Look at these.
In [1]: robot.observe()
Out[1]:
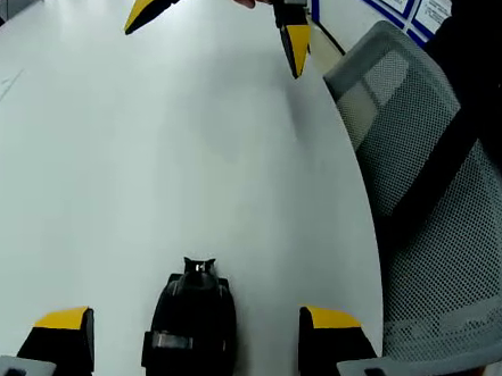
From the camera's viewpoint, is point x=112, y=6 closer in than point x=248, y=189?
No
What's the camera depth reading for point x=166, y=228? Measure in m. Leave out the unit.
0.203
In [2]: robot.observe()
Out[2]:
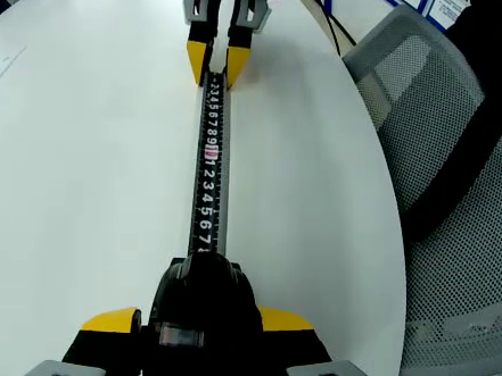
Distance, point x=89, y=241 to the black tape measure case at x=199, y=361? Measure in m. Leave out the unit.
0.139
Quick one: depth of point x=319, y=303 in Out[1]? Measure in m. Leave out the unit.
0.202
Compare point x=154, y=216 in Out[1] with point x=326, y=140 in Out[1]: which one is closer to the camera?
point x=154, y=216 in Out[1]
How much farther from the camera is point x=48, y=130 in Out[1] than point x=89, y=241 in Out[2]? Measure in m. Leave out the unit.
0.074
